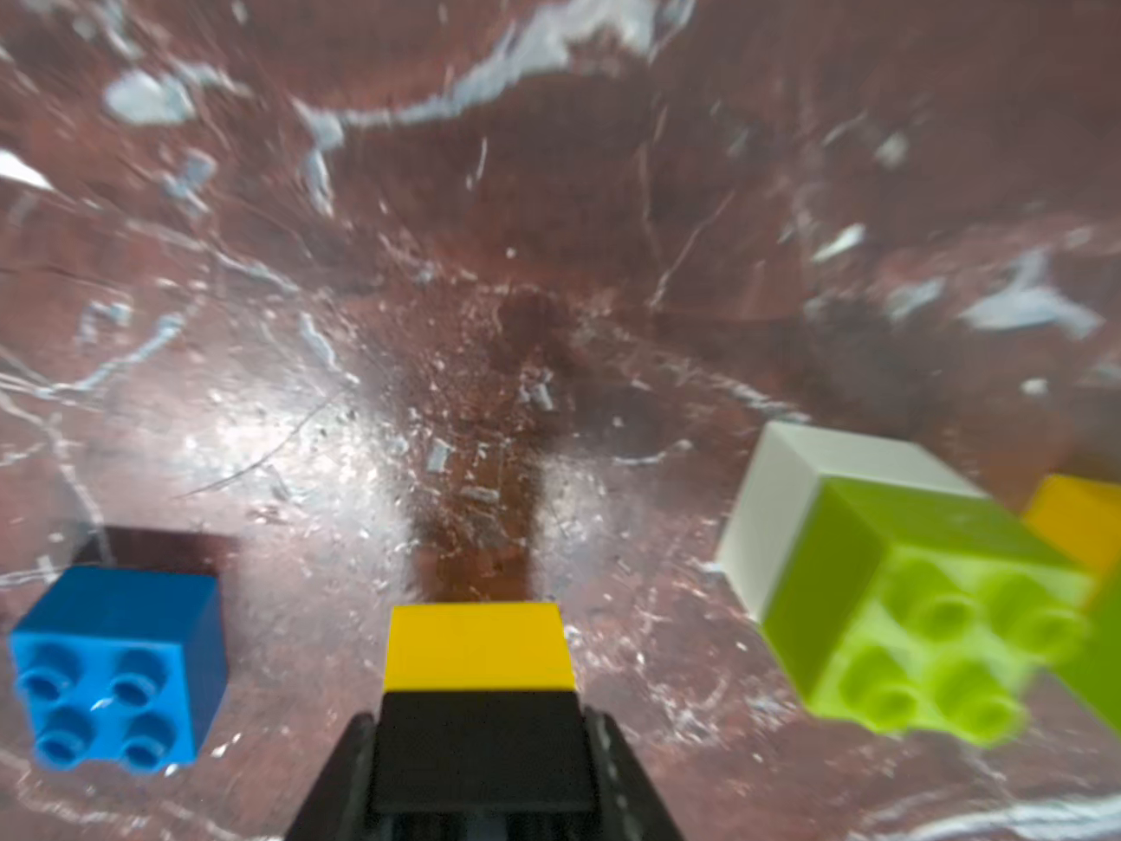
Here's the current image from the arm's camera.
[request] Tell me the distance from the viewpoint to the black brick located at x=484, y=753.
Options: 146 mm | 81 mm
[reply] 81 mm
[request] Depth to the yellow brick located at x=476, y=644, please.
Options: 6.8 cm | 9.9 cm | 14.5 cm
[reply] 9.9 cm
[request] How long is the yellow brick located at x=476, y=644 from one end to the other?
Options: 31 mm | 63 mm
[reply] 31 mm
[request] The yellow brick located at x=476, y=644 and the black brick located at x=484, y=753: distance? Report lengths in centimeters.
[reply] 2.0 cm
